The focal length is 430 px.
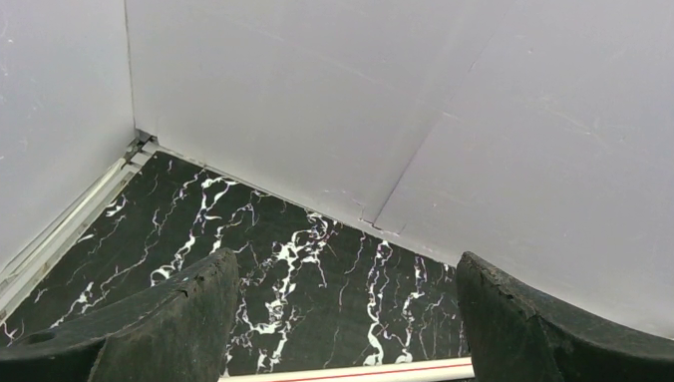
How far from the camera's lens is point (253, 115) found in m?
0.60

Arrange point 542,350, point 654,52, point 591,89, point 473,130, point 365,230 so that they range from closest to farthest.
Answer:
point 542,350
point 654,52
point 591,89
point 473,130
point 365,230

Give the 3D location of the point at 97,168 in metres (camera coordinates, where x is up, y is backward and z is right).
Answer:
(0.032, -0.625, -0.342)

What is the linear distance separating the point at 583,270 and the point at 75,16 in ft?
2.45

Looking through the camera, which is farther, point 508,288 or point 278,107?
point 278,107

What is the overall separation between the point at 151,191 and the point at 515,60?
0.49 metres

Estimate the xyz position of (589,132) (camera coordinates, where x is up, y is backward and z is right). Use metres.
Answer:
(0.069, -0.496, 0.297)

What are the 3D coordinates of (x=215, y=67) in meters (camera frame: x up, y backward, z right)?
(0.159, -0.566, -0.156)

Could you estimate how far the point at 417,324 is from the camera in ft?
1.91

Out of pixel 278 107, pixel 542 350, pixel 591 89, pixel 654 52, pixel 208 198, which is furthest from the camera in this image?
pixel 208 198

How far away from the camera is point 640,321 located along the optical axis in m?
0.69

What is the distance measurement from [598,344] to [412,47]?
45.9 centimetres

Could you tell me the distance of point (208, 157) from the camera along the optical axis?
666mm

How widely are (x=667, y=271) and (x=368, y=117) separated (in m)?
0.50

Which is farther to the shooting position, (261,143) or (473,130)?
(261,143)

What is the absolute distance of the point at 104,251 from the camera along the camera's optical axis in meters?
0.53

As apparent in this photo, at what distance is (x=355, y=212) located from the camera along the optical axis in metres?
0.67

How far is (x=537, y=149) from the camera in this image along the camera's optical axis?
20.74 inches

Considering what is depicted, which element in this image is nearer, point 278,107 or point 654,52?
point 654,52

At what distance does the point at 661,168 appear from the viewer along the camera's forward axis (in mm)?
504

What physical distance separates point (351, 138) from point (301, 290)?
0.21 m

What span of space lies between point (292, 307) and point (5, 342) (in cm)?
29.9

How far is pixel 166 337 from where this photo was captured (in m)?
0.09
